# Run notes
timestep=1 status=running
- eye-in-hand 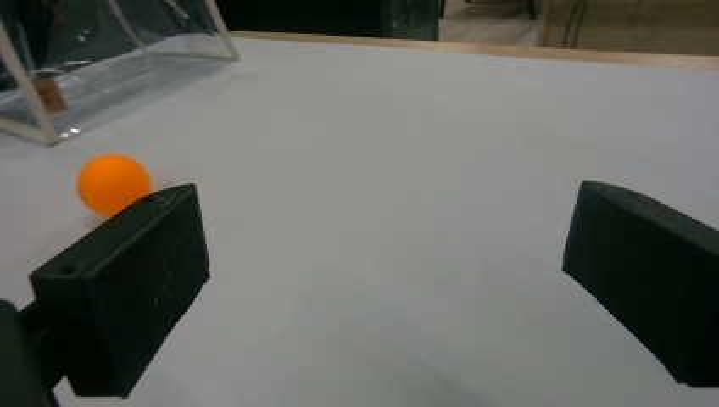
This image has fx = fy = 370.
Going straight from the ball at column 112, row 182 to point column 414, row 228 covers 7 in.
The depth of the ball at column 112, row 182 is 9 in.
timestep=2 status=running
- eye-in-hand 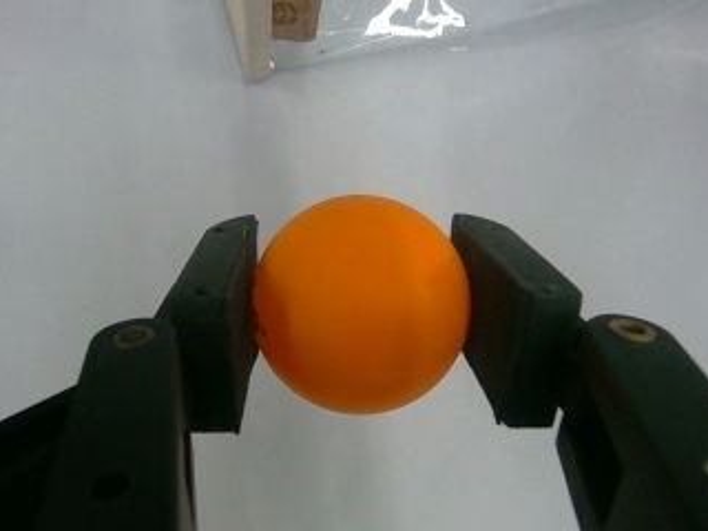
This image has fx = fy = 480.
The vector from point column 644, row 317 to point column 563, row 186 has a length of 3 in.
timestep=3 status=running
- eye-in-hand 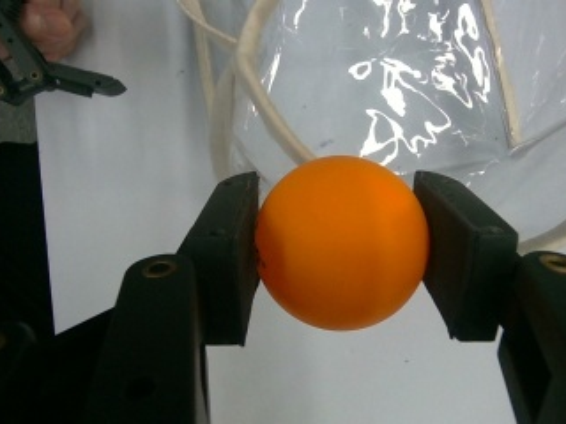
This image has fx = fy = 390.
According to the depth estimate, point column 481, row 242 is 3 in from the camera.
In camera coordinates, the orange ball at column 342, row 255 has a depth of 3 in.
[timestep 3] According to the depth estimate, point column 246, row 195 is 4 in from the camera.
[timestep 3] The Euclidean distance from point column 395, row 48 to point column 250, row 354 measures 11 in.
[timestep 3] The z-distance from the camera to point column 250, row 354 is 13 in.
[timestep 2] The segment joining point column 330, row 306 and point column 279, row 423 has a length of 6 in.
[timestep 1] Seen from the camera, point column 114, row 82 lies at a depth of 21 in.
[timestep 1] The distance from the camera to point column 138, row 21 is 22 in.
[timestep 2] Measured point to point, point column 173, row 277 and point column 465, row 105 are 6 in apart.
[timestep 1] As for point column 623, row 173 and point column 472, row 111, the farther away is point column 472, row 111.
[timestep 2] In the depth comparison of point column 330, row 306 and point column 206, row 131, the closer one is point column 330, row 306.
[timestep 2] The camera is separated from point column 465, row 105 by 8 in.
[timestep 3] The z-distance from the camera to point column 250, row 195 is 4 in.
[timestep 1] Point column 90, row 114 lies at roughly 17 in from the camera.
